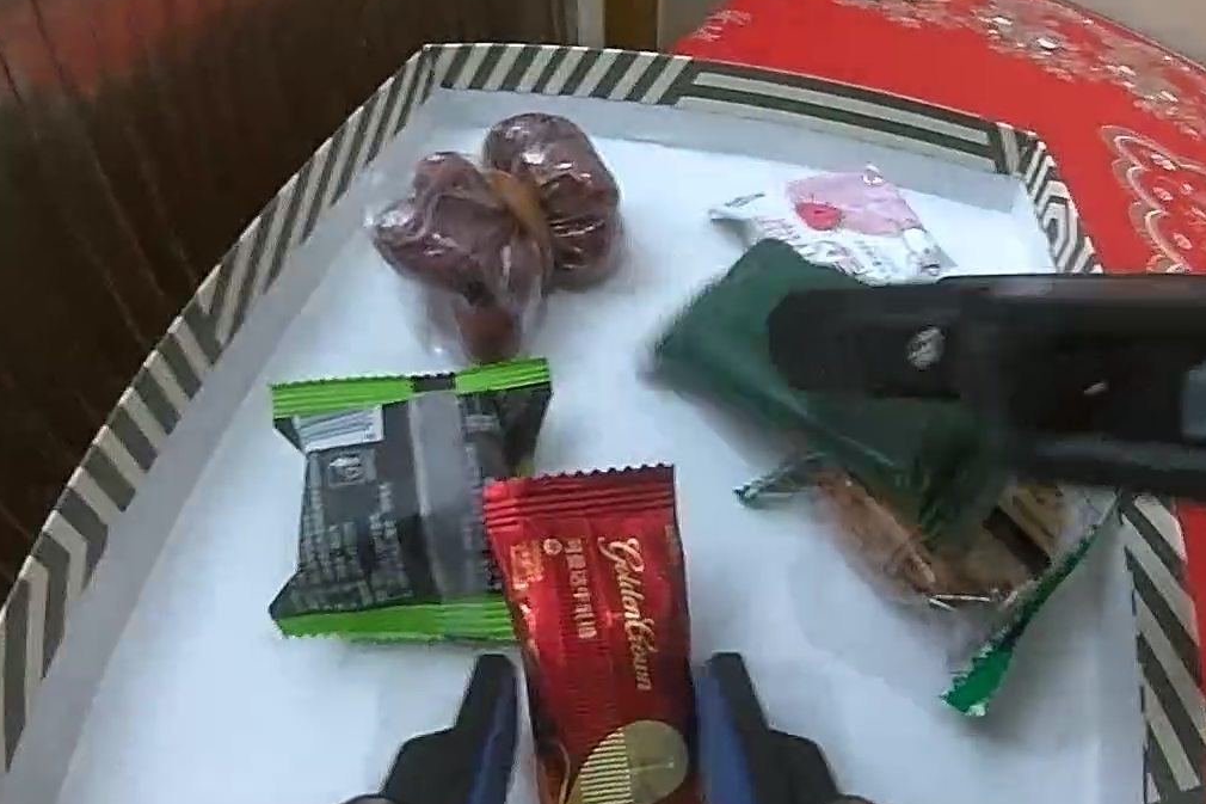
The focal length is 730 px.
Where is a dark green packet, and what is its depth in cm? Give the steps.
Pixel: (400, 454)
Edge pixels: (409, 638), (412, 376)
Size in pixels = √((412 - 409)² + (638 - 376)²) = 262 px
True size ≈ 5.1 cm
Depth = focal length × true size / size in pixels = 730 × 5.1 / 262 = 14.2 cm
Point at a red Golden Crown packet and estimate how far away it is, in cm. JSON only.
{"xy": [586, 551], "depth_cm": 12.3}
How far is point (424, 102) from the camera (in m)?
0.234
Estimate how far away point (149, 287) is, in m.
0.297
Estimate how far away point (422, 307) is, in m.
0.169
